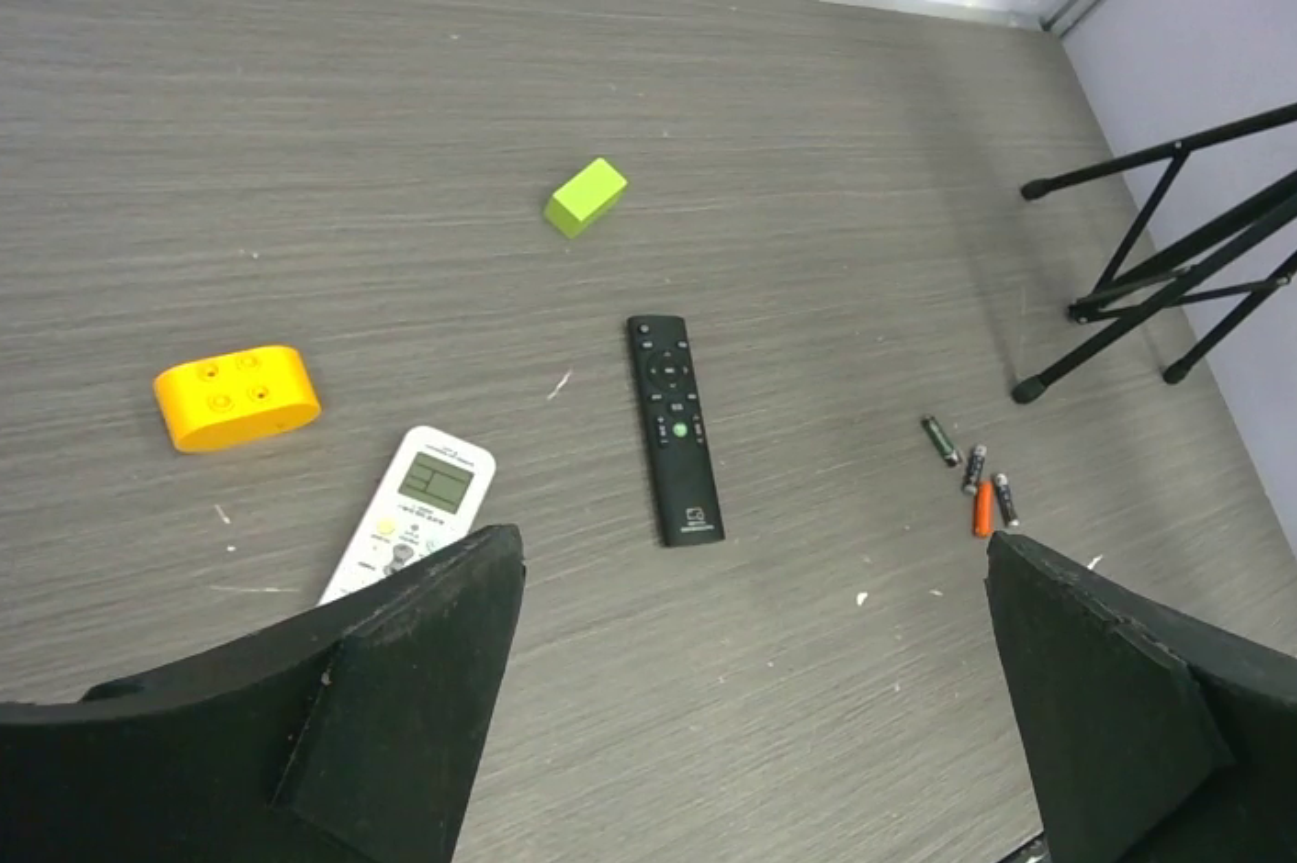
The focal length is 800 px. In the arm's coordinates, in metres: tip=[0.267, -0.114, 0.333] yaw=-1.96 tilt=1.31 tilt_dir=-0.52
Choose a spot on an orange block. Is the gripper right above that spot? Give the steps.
Orange block: pixel (234, 399)
Spot straight below the gripper: (488, 695)
Error right in the image ≈ -0.139 m
Error up in the image ≈ 0.122 m
Image right, in the arm's axes = (cos(yaw), sin(yaw)) = (cos(-1.96), sin(-1.96)) = (-0.379, -0.925)
Image up, in the arm's axes = (-sin(yaw), cos(yaw)) = (0.925, -0.379)
Move = error right * image right + error up * image up = -0.139 * (-0.379, -0.925) + 0.122 * (0.925, -0.379) = (0.166, 0.082) m
New position = tip + move = (0.267, -0.114) + (0.166, 0.082) = (0.433, -0.032) m
Length of the move = sqrt(0.166^2 + 0.082^2) = 0.185 m
Lined up (within 0.02 m)? 0.185 >= 0.02, so no
